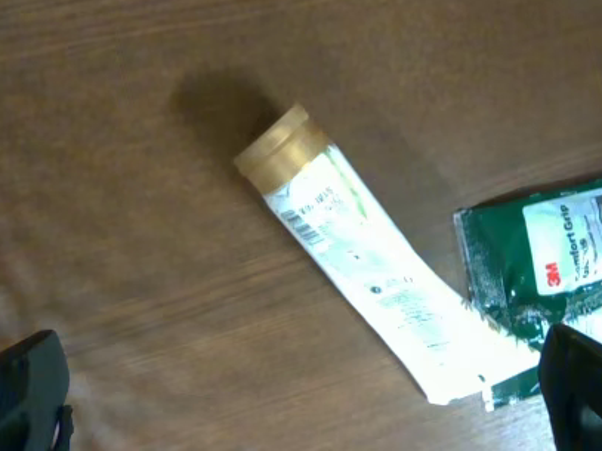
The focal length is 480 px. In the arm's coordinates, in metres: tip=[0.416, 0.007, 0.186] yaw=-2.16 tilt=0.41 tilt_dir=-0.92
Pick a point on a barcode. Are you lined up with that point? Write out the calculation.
Barcode: pixel (306, 231)
Going straight down, the gripper lands at: (259, 218)
Gap right in the image ≈ 0.023 m
Gap up in the image ≈ -0.002 m
Image right, in the arm's axes = (cos(yaw), sin(yaw)) = (cos(-2.16), sin(-2.16)) = (-0.556, -0.831)
Image up, in the arm's axes = (-sin(yaw), cos(yaw)) = (0.831, -0.556)
Move = gap right × image right + gap up × image up = 0.023 × (-0.556, -0.831) + (-0.002) × (0.831, -0.556) = (-0.014, -0.018) m
Goal = tip + move = (0.416, 0.007) + (-0.014, -0.018) = (0.402, -0.011) m
Distance to move = √((-0.014)² + (-0.018)²) = 0.023 m
Lined up (within 0.02 m)? 0.023 ≥ 0.02, so no
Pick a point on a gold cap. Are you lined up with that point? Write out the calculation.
Gold cap: pixel (290, 145)
Going straight down, the gripper lands at: (259, 218)
Gap right in the image ≈ 0.014 m
Gap up in the image ≈ 0.043 m
Image right, in the arm's axes = (cos(yaw), sin(yaw)) = (cos(-2.16), sin(-2.16)) = (-0.556, -0.831)
Image up, in the arm's axes = (-sin(yaw), cos(yaw)) = (0.831, -0.556)
Move = gap right × image right + gap up × image up = 0.014 × (-0.556, -0.831) + 0.043 × (0.831, -0.556) = (0.028, -0.036) m
Goal = tip + move = (0.416, 0.007) + (0.028, -0.036) = (0.444, -0.029) m
Distance to move = √(0.028² + (-0.036)²) = 0.046 m
Lined up (within 0.02 m)? 0.046 ≥ 0.02, so no
